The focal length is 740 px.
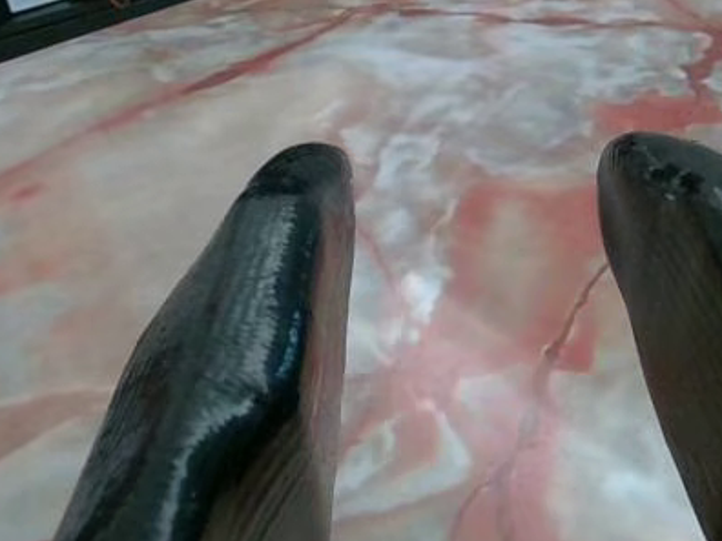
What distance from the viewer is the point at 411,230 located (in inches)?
10.93

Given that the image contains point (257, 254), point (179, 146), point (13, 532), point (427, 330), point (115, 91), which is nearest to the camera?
point (257, 254)

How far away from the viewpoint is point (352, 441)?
20.5cm

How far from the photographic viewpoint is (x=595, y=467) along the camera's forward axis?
0.621 ft

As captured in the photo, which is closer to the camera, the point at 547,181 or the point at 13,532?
the point at 13,532

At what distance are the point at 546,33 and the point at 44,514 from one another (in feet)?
1.149

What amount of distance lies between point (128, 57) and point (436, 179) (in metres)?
0.255

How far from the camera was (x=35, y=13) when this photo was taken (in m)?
1.042

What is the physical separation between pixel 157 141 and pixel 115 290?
0.379 ft

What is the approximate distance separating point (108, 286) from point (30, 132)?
16.0 cm

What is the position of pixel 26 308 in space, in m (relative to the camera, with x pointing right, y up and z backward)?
(-0.118, -0.013, -0.268)

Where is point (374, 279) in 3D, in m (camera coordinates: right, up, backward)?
(0.005, -0.003, -0.258)

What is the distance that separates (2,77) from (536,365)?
38.9 cm

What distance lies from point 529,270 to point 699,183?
7.23 inches

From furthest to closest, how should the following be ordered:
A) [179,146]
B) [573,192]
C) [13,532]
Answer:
[179,146]
[573,192]
[13,532]

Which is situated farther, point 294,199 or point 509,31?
point 509,31

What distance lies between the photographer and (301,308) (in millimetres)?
63

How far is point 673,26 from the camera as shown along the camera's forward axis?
408 millimetres

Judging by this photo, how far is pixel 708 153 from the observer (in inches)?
3.05

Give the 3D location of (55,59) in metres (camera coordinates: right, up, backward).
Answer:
(-0.195, 0.135, -0.474)

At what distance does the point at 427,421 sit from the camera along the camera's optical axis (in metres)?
0.207

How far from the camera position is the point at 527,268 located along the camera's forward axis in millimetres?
253

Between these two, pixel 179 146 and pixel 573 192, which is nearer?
pixel 573 192
